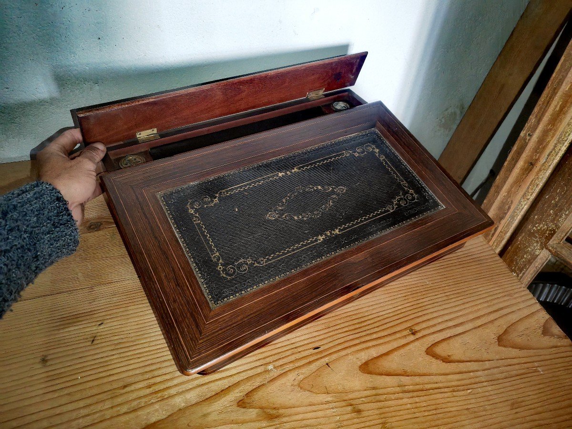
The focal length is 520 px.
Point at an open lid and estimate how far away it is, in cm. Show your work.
Pixel: (213, 100)
Edges: (76, 125), (362, 63)
Span in pixels = √((362 - 76)² + (125 - 63)²) = 293 px
Real span ≈ 37.9 cm
Distance = focal length × real span / span in pixels = 520 × 37.9 / 293 = 67.3 cm
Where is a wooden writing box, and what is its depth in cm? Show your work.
Pixel: (269, 204)
Edges: (112, 209), (466, 195)
Span in pixels = √((466 - 112)² + (209 - 195)²) = 354 px
Real span ≈ 42.2 cm
Distance = focal length × real span / span in pixels = 520 × 42.2 / 354 = 62.0 cm
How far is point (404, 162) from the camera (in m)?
0.688
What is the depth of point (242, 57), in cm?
73.5
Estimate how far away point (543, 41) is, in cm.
87.3
